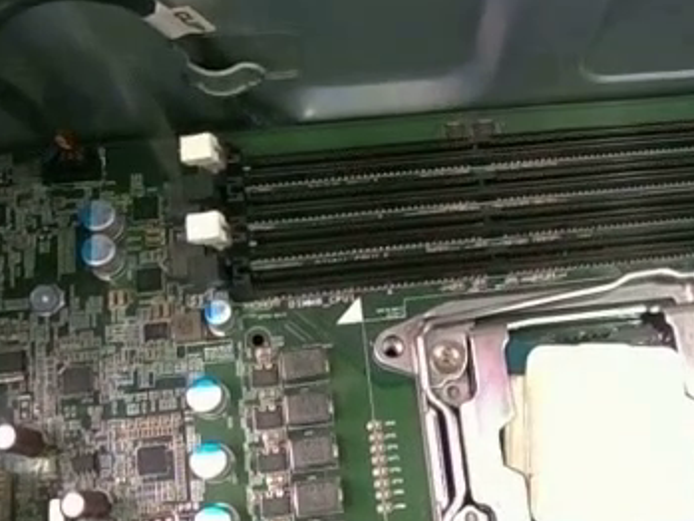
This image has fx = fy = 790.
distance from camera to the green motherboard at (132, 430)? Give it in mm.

~187 millimeters

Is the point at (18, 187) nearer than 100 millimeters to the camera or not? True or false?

false

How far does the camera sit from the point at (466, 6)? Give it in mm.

~177 millimeters

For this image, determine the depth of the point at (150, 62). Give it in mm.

~184 millimeters

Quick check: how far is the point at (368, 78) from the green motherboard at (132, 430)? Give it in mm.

~104 millimeters

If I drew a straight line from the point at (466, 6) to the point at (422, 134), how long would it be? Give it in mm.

~41 millimeters

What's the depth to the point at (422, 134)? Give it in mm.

~211 millimeters

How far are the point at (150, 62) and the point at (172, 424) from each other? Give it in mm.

~83 millimeters

